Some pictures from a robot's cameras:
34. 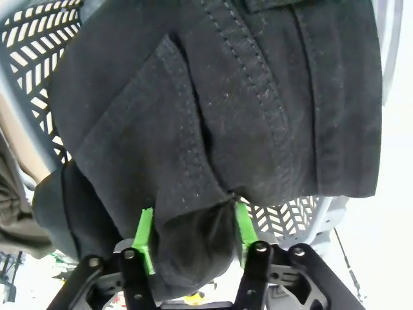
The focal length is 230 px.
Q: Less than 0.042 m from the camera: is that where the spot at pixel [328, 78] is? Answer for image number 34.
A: No.
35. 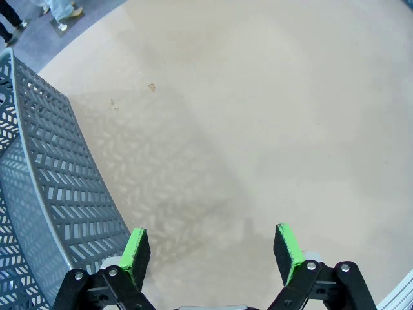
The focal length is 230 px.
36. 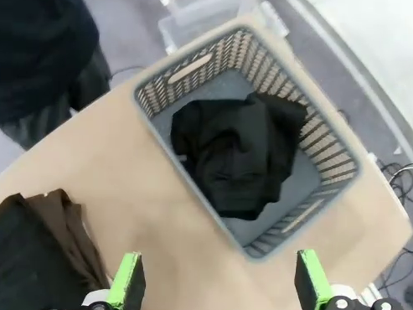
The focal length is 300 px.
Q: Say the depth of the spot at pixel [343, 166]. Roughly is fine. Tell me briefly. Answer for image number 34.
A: 0.12 m, roughly.
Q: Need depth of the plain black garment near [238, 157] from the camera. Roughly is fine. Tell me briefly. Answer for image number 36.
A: The depth is 0.36 m.
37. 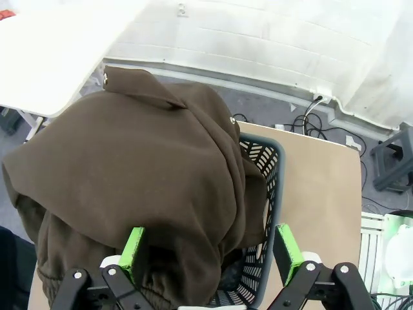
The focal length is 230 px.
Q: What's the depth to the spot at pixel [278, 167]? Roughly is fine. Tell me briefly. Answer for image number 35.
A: About 0.24 m from the camera.
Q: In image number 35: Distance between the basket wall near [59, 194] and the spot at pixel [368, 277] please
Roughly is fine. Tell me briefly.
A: My estimate is 0.34 m.
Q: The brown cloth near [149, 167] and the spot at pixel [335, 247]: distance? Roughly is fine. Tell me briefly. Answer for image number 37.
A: Best guess: 0.37 m.
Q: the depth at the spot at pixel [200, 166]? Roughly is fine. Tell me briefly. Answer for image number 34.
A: Its depth is about 0.11 m.
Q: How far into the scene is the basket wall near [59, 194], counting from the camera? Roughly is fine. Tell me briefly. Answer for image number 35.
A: Close to 0.17 m.
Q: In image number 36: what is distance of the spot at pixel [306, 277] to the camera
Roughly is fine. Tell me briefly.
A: I'd estimate 0.12 m.
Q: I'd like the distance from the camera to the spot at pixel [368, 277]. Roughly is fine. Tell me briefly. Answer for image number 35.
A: Somewhere near 0.21 m.
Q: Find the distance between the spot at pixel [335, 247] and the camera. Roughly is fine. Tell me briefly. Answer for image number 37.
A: It's about 0.35 m away.
